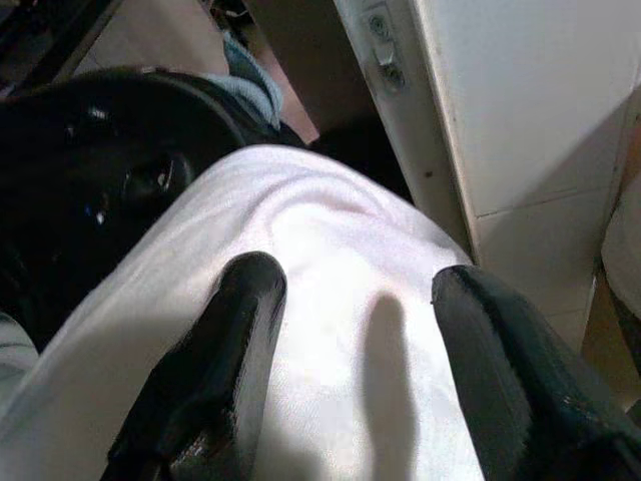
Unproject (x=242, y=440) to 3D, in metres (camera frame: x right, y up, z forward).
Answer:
(-0.014, -0.034, 0.068)

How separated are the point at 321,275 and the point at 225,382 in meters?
0.065

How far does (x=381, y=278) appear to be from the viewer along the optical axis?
0.443 ft

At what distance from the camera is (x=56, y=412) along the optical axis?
0.340ft

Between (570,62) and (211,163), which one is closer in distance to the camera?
(211,163)

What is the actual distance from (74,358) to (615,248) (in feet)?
1.517

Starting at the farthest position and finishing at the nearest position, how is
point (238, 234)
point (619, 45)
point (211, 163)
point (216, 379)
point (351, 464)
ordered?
point (619, 45)
point (211, 163)
point (238, 234)
point (351, 464)
point (216, 379)

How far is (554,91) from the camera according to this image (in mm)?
264

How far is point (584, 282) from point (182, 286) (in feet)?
1.614

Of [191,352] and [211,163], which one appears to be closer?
[191,352]

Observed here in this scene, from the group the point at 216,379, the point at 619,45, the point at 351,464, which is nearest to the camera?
the point at 216,379

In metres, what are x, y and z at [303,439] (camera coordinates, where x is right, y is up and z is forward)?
(-0.005, -0.043, 0.089)

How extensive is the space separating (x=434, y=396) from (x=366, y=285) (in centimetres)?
3.8

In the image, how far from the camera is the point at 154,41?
881 millimetres

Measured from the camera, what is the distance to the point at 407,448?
9.7 cm

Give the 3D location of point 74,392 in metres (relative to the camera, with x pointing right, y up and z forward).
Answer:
(-0.065, -0.040, 0.106)

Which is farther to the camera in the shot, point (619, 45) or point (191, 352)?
point (619, 45)

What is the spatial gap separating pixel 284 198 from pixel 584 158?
27.5 centimetres

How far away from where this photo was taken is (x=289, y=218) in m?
0.140

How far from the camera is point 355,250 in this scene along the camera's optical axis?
0.138 meters

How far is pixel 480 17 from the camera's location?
0.228m

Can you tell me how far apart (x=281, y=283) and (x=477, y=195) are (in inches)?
11.30

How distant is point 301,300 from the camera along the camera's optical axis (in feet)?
0.392
